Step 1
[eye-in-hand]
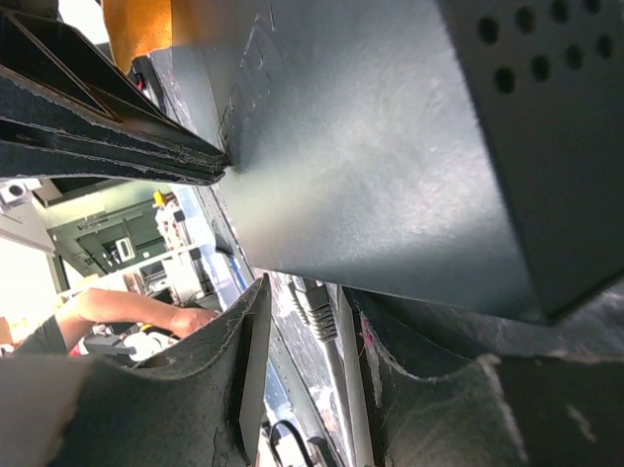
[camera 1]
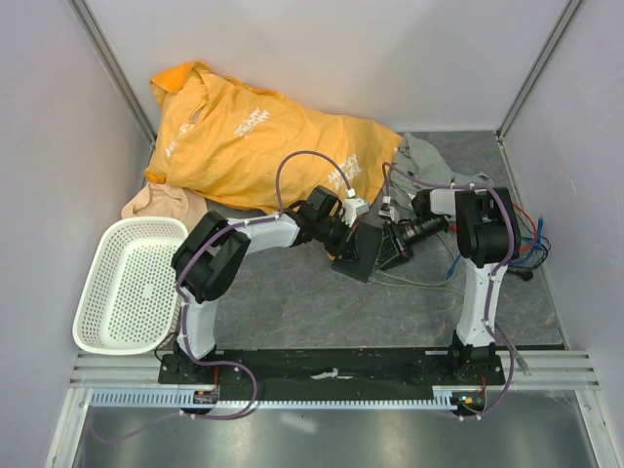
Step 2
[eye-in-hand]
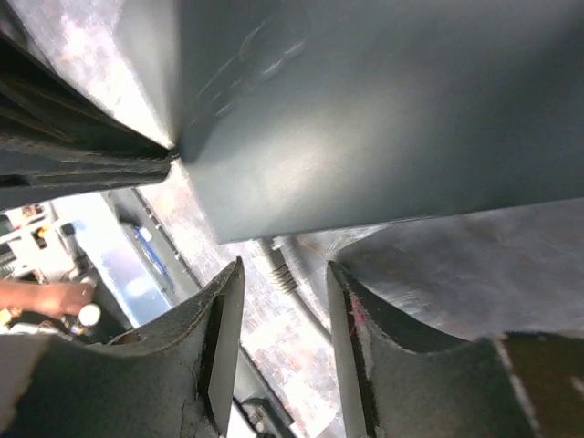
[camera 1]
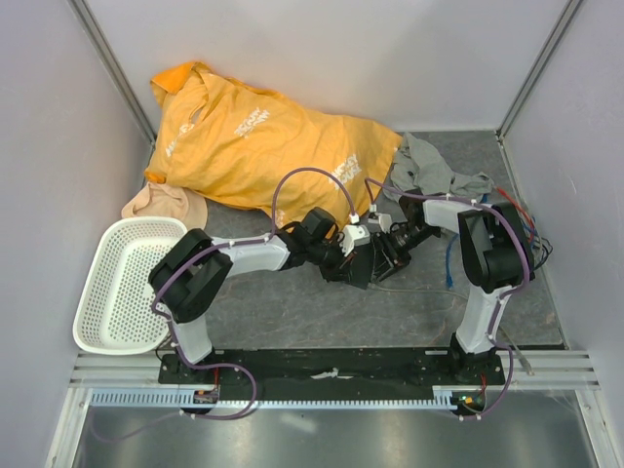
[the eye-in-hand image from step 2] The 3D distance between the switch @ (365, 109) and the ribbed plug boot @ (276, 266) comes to ten centimetres.
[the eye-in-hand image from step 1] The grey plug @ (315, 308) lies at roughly sixteen centimetres from the camera.
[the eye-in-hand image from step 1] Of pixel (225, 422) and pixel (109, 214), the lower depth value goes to pixel (225, 422).
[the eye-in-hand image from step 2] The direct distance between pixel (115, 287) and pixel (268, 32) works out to seventy-one centimetres.
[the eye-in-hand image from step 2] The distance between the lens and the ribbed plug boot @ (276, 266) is sixteen centimetres.
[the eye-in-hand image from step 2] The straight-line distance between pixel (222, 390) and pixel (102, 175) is nine centimetres.
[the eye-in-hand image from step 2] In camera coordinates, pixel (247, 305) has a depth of twenty-four centimetres.
